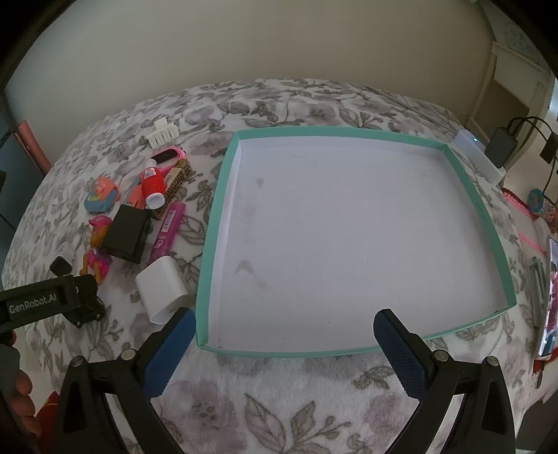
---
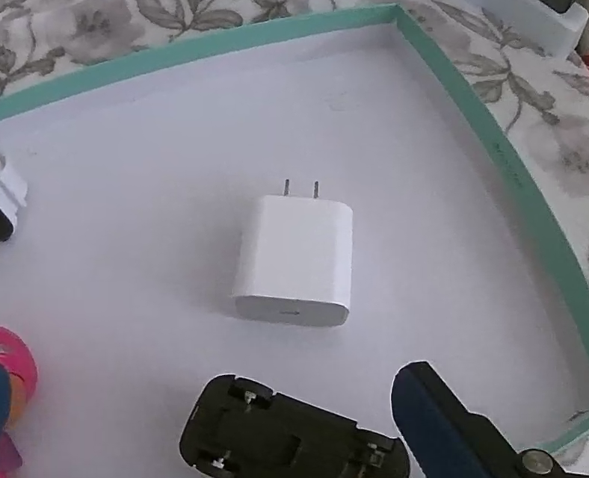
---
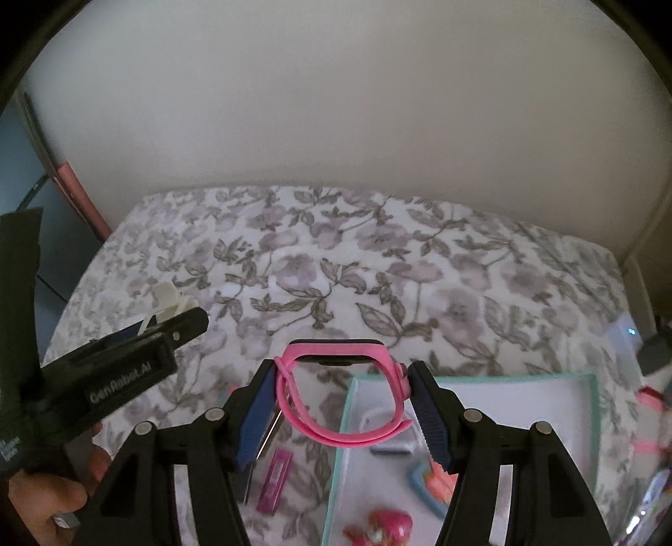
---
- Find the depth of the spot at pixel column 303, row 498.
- 19.9 cm
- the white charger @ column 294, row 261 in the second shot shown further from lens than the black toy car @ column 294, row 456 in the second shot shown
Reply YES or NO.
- YES
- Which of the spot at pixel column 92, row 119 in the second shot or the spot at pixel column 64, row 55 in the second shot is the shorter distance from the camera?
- The spot at pixel column 92, row 119 in the second shot
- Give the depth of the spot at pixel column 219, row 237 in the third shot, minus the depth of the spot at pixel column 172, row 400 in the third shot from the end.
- 30.0 cm
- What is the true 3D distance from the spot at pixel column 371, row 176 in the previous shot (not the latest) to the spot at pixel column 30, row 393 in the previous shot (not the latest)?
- 17.6 cm
